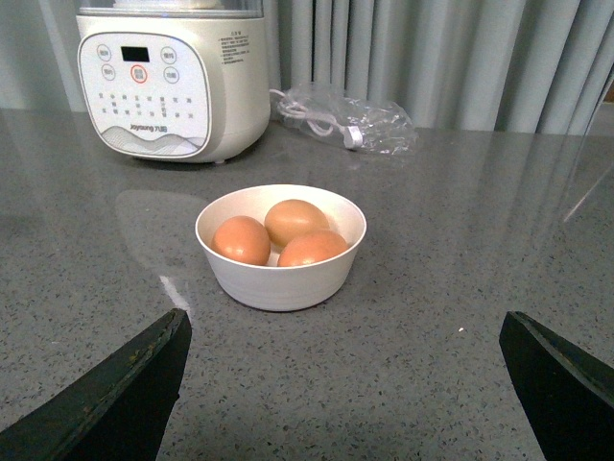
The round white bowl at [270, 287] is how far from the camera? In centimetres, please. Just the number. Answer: 23
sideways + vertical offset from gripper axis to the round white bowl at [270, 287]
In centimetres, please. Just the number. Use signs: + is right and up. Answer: (-3, -7)
